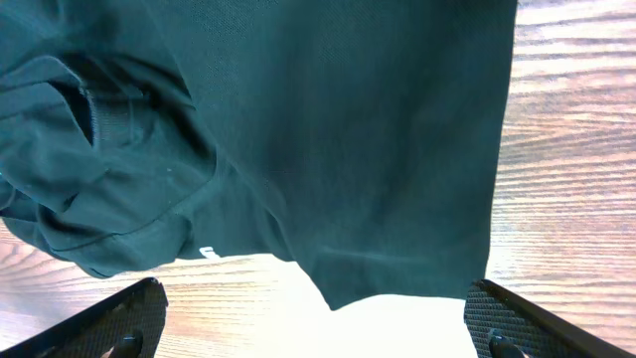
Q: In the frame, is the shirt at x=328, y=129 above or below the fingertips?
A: Above
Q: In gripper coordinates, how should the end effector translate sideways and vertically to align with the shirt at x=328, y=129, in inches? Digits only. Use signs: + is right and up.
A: 0.2, 1.0
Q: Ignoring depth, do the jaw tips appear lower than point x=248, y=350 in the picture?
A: No
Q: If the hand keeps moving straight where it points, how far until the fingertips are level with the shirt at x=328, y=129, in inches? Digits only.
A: 3.3
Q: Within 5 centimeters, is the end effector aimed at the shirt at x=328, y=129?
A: Yes
